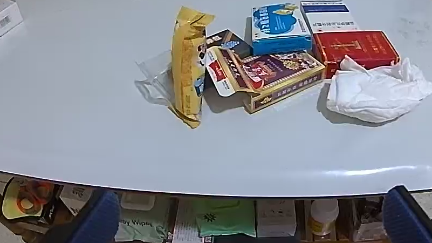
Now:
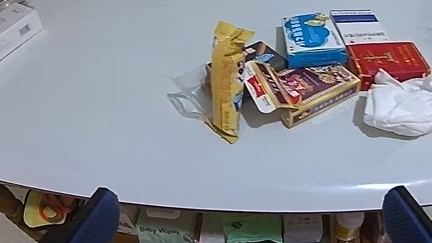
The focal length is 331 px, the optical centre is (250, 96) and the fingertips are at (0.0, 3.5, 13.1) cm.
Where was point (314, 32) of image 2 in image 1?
[280, 20]
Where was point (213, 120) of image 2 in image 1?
[176, 105]
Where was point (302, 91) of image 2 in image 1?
[265, 77]
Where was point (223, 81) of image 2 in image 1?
[183, 65]
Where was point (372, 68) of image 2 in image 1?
[339, 56]
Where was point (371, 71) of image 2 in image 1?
[337, 58]
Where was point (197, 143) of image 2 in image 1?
[160, 129]
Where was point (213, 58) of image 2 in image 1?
[174, 41]
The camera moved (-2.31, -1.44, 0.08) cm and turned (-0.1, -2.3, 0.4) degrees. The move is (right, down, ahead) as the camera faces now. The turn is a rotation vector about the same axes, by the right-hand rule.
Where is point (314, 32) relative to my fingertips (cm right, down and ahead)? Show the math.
In image 1: (280, 20)
Lens distortion: small
Corrected for the turn = (280, 20) rotated by (0.1, 2.3, -0.4) degrees = (293, 19)
Parallax in x = 293 - 314 = -21 px
Pixels from centre = 293 - 250 = 43 px
Depth = (focal length * move right - pixels from centre * move ahead) / parallax = (331 * (-2.31) - 43 * 0.08) / (-21) = (-764.61 - 3.44) / (-21) = -768.05 / (-21) = 36.6 cm
Right of the camera ≈ 7.3 cm
Down from the camera ≈ -7.2 cm
From the fingertips = (right, down, depth) - fingertips = (7.3, -7.2, 36.6) - (0.0, 3.5, 13.1) = (7.3, -10.7, 23.5) cm
Would closing now pinch that exact spot? no
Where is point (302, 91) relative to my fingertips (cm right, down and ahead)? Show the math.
In image 1: (265, 77)
Lens distortion: small
Corrected for the turn = (265, 77) rotated by (0.1, 2.3, -0.4) degrees = (278, 76)
Parallax in x = 278 - 302 = -24 px
Pixels from centre = 278 - 250 = 28 px
Depth = (focal length * move right - pixels from centre * move ahead) / parallax = (331 * (-2.31) - 28 * 0.08) / (-24) = (-764.61 - 2.24) / (-24) = -766.85 / (-24) = 32.0 cm
Right of the camera = (x - centre x) * depth / focal length = (302 - 250) * 32.0 / 331 = 5.0 cm
Down from the camera = (y - centre y) * depth / focal length = (91 - 96) * 32.0 / 331 = -0.5 cm
From the fingertips = (right, down, depth) - fingertips = (5.0, -0.5, 32.0) - (0.0, 3.5, 13.1) = (5.0, -4.0, 18.9) cm
Would closing now pinch that exact spot? no
